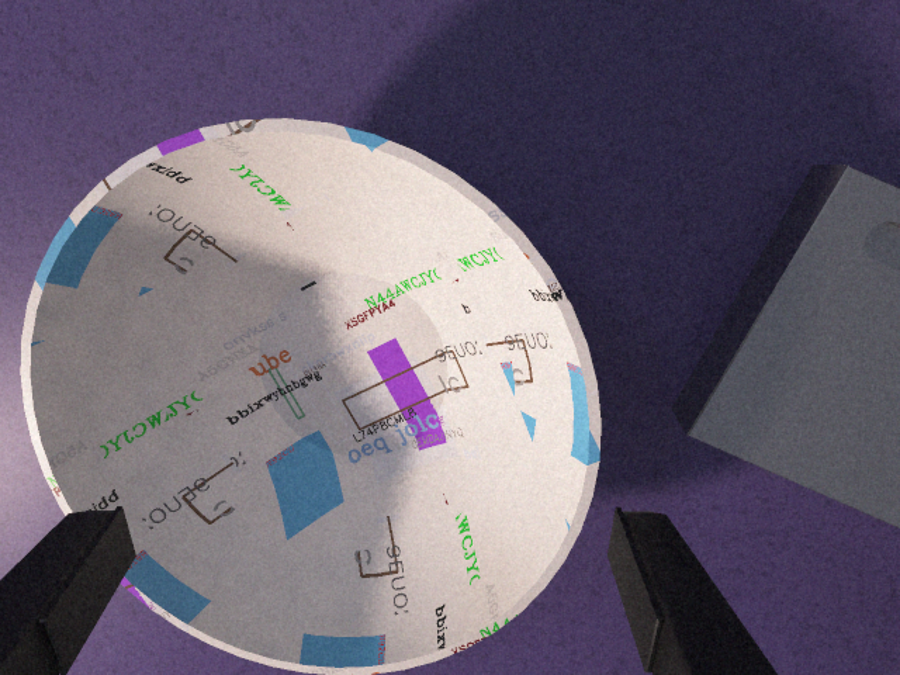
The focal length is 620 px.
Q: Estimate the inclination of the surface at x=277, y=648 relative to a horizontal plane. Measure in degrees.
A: 70
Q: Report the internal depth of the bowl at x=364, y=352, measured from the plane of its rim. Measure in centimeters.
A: 5.5
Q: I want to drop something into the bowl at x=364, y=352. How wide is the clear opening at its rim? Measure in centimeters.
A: 15.7
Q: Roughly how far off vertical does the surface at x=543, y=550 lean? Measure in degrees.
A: 20
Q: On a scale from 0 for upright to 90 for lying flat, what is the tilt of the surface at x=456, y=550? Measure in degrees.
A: 39
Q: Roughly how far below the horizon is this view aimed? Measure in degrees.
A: 72
